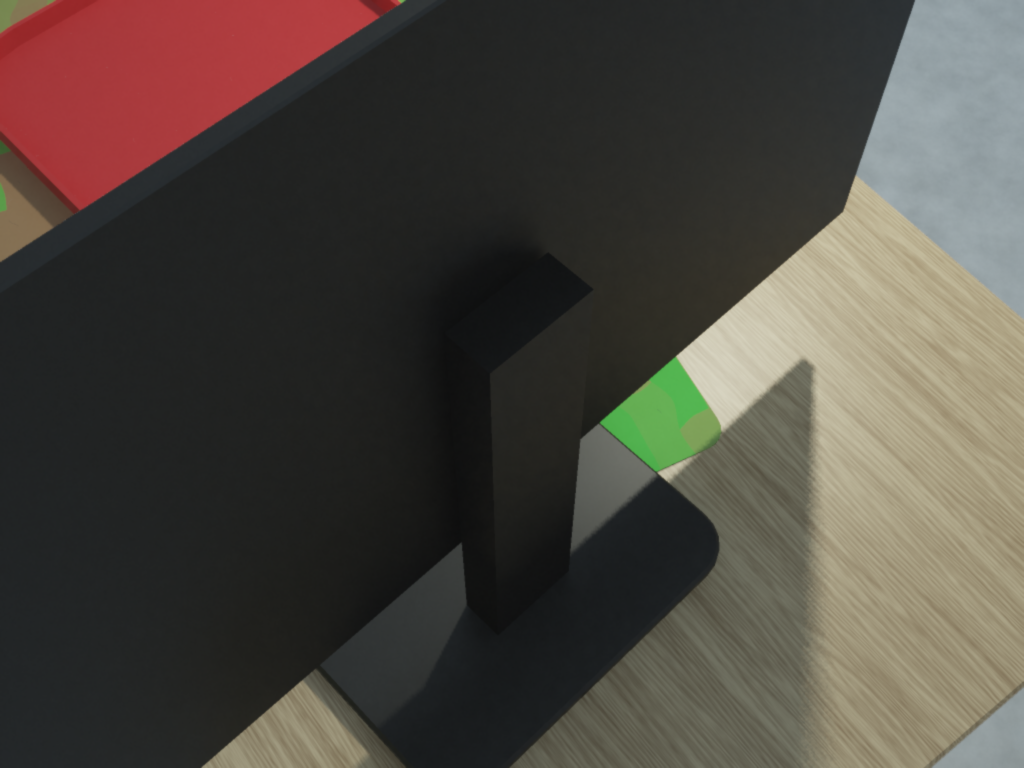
Could you figure out which of the spot at pixel <339, 621> and the spot at pixel <247, 14> is farther away?
=> The spot at pixel <247, 14>
Quick one: depth of the spot at pixel <307, 688>? Roughly is fine. Spell it out.
=> Seven hundred three millimetres
Order the spot at pixel <462, 674> and the spot at pixel <337, 351> by distance to the camera: which is closest?
=> The spot at pixel <337, 351>
Could you estimate how far the spot at pixel <34, 15> is from the camera? Roughly is fine. Spell it out.
=> Nine hundred forty-seven millimetres
Tell me how far it is between the spot at pixel <34, 15> and the spot at pixel <493, 240>. Roughly is fine. Spell it out.
=> Six hundred twenty-six millimetres
